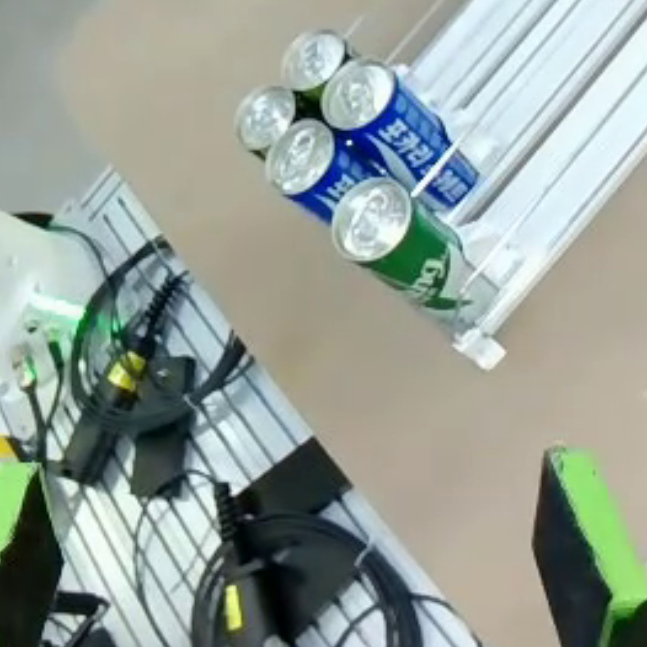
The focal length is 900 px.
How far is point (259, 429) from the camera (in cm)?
85.1
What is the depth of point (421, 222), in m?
0.507
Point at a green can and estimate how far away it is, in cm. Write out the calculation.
Pixel: (387, 232)
Endpoints: (390, 284), (433, 218)
Apparent size = sqrt((433 - 390)^2 + (284 - 218)^2) = 79 px
Actual size: about 4.6 cm
Depth = focal length * actual size / apparent size = 900 * 4.6 / 79 = 52.4 cm
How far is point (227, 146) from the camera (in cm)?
82.3
